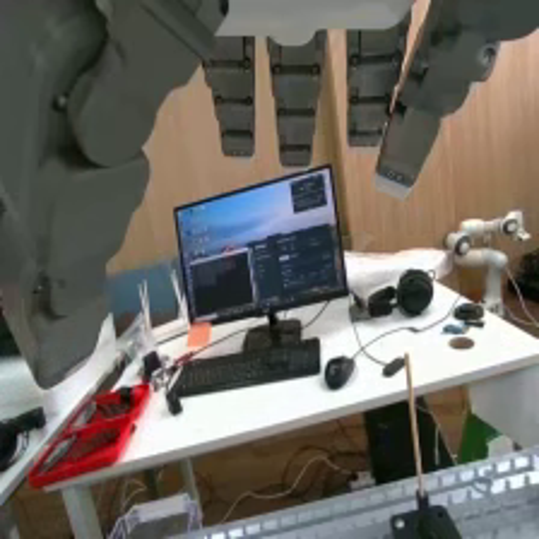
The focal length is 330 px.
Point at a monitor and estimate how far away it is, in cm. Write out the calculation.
Position in the image: (270, 249)
Opposite edges: (182, 261), (338, 233)
Apparent span = √((338 - 182)² + (261 - 233)²) = 158 px
Physical span ≈ 53.0 cm
Depth = focal length · physical span / apparent span = 330 · 53.0 / 158 = 110.7 cm
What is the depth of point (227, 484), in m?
1.745
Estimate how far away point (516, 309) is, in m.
2.636
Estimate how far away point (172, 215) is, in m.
2.711
